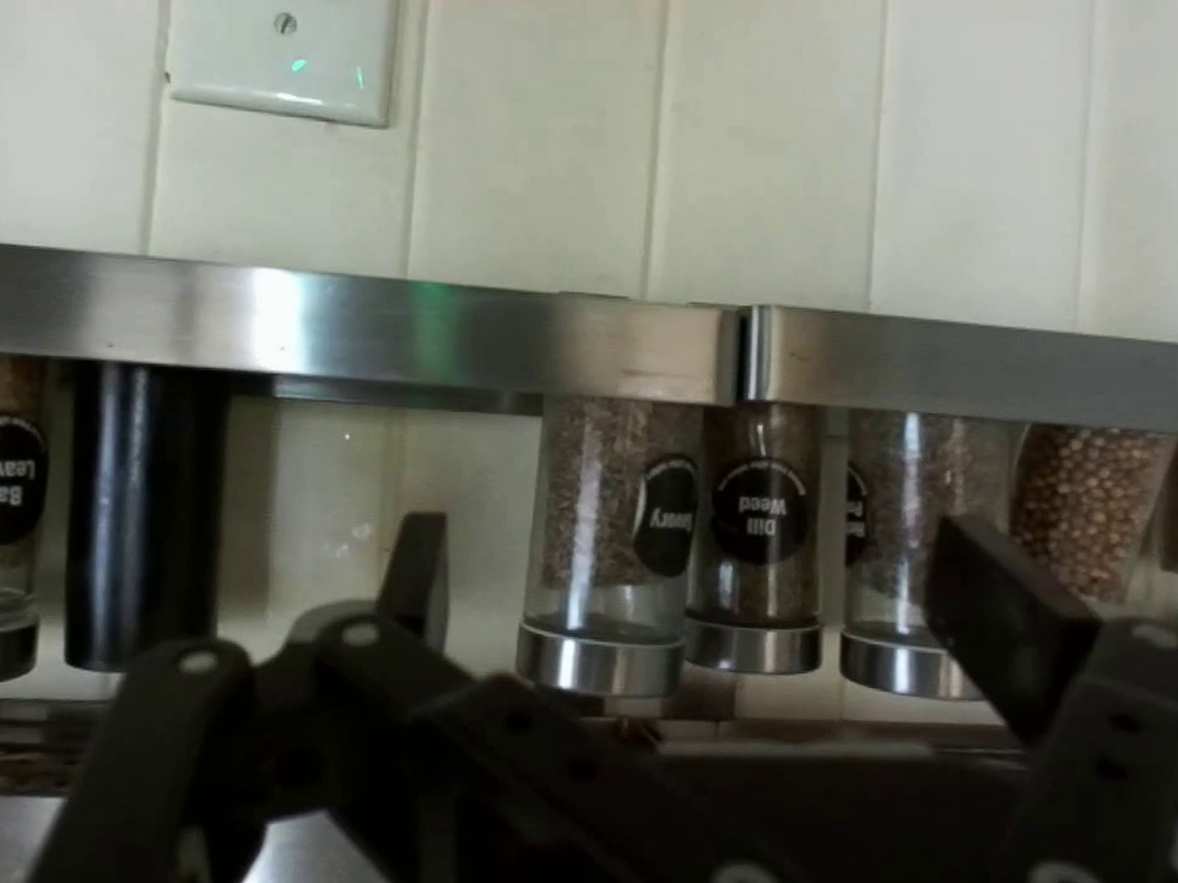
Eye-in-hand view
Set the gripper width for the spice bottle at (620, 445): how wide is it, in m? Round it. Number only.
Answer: 0.04
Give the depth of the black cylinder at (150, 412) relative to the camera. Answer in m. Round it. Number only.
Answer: 0.23
